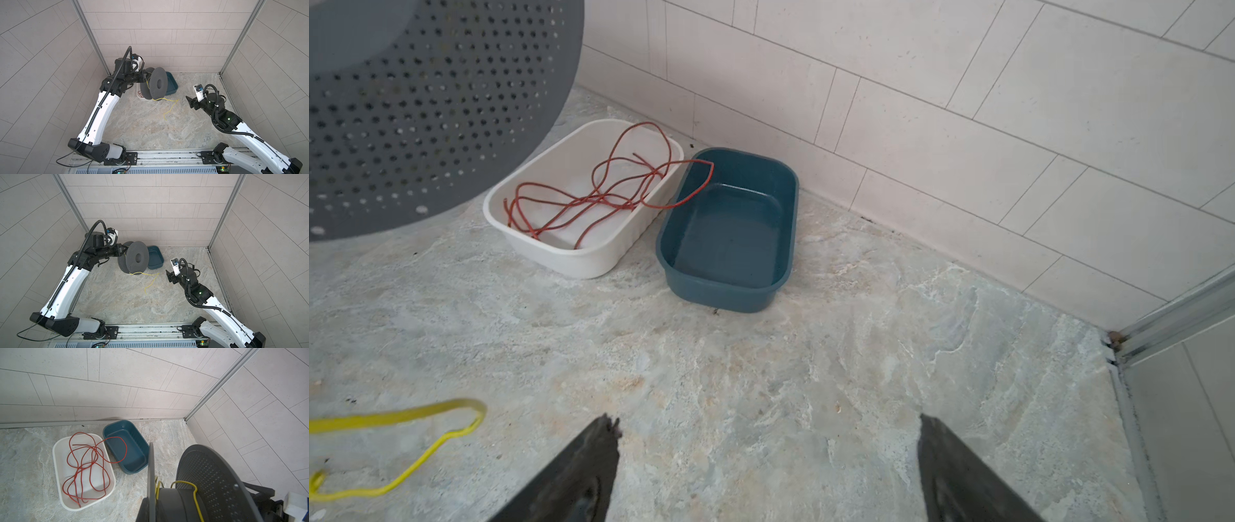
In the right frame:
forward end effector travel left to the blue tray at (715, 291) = 27 cm
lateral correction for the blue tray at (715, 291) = Left
